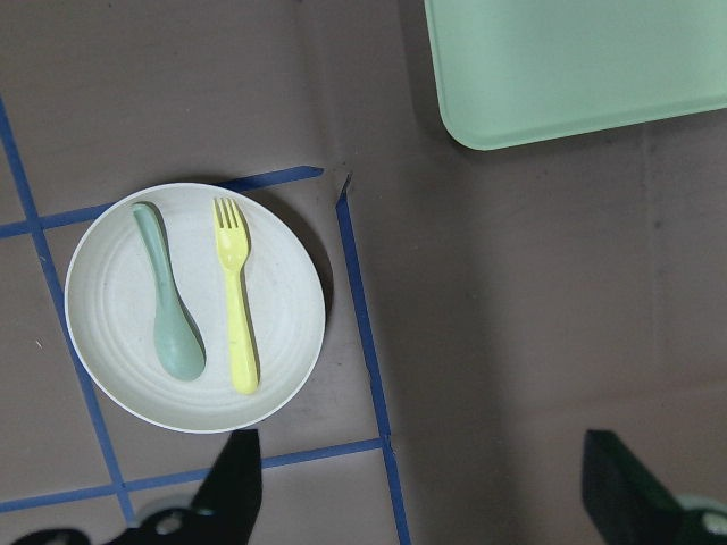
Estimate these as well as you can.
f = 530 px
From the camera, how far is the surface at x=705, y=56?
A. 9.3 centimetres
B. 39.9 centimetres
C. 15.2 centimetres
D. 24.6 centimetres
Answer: B
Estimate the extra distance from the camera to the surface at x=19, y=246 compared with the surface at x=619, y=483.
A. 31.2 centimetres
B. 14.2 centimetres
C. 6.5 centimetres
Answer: A
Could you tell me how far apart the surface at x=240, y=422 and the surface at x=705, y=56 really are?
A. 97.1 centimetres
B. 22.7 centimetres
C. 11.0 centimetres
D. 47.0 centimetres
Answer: D
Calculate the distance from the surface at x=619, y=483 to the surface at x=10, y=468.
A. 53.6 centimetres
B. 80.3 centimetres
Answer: A
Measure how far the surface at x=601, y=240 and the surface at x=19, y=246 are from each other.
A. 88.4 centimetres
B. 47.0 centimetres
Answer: B
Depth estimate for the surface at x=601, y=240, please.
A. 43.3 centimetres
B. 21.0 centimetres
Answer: A
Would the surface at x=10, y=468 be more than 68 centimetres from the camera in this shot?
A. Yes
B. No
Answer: B
